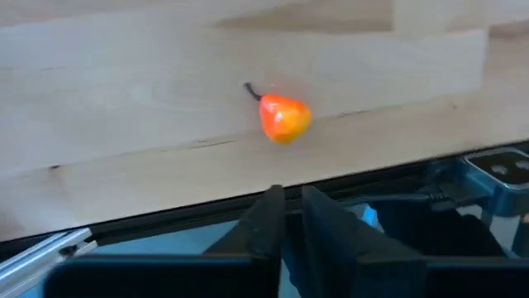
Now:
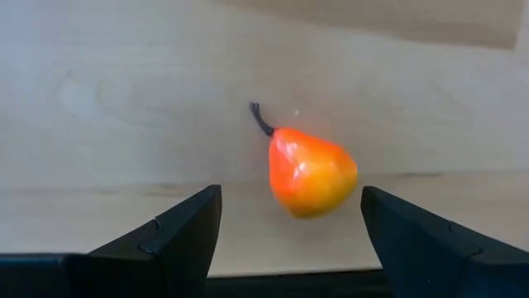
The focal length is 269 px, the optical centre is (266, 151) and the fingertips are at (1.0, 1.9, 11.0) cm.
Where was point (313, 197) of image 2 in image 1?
[288, 130]
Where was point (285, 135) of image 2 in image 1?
[268, 98]
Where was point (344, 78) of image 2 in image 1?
[296, 61]
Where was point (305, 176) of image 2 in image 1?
[281, 119]
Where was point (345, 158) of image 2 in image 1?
[303, 106]
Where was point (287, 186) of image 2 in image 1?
[272, 127]
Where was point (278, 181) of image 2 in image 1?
[266, 125]
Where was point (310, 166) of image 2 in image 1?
[284, 113]
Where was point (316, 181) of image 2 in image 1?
[288, 121]
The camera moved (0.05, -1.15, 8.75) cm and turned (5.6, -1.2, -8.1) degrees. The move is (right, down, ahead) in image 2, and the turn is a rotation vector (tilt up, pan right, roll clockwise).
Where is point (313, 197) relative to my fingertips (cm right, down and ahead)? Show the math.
In image 1: (288, 130)
Lens distortion: small
Without the rotation = (288, 130) rotated by (-5.6, 1.2, 8.1) degrees = (294, 160)
Parallax in y = 160 - 197 = -37 px
Pixels from centre = 160 - 151 = 9 px
Depth = (focal length × move down - pixels from centre × move ahead) / parallax = (269 × (-1.15) - 9 × 8.75) / (-37) = (-309.35 - 78.75) / (-37) = -388.1 / (-37) = 10.5 cm
Right of the camera = (x - centre x) × depth / focal length = (313 - 266) × 10.5 / 269 = 1.8 cm
Down from the camera = (y - centre y) × depth / focal length = (197 - 151) × 10.5 / 269 = 1.8 cm
Offset = (right, down, depth) - fingertips = (1.8, 1.8, 10.5) - (1.0, 1.9, 11.0) = (0.8, -0.1, -0.5) cm
Between the fingers? yes
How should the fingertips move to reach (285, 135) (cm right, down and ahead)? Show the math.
In image 1: (268, 98)
Lens distortion: small
Without the rotation = (268, 98) rotated by (-5.6, 1.2, 8.1) degrees = (279, 126)
Parallax in y = 126 - 135 = -9 px, too small to triangulate
Depth by eye ≈ 11.5 cm
Right of the camera = (x - centre x) × depth / focal length = (285 - 266) × 11.5 / 269 = 0.8 cm
Down from the camera = (y - centre y) × depth / focal length = (135 - 151) × 11.5 / 269 = -0.7 cm
Offset = (right, down, depth) - fingertips = (0.8, -0.7, 11.5) - (1.0, 1.9, 11.0) = (-0.2, -2.6, 0.5) cm
Between the fingers? no
